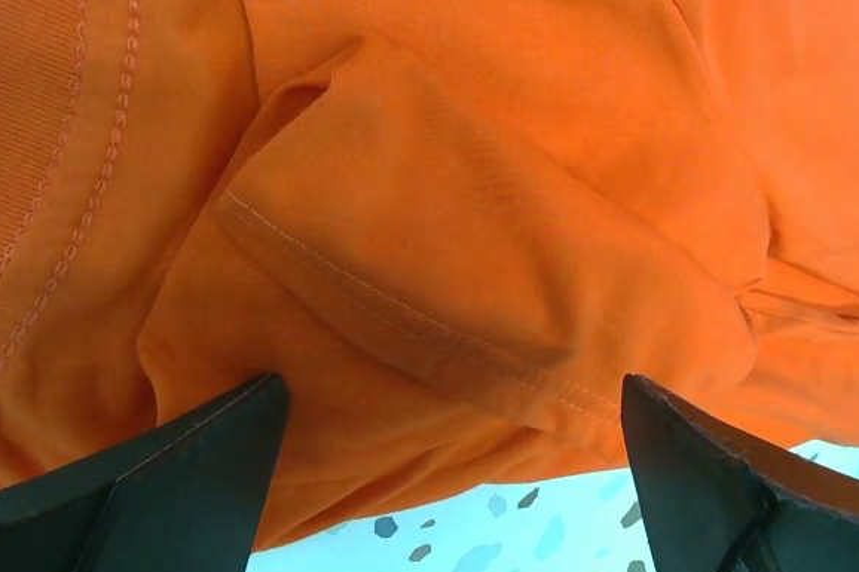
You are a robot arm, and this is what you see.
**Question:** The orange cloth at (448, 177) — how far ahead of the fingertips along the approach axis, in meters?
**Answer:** 0.030 m

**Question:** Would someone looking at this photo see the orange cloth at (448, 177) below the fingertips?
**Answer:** no

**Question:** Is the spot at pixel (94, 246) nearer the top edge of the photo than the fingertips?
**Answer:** yes

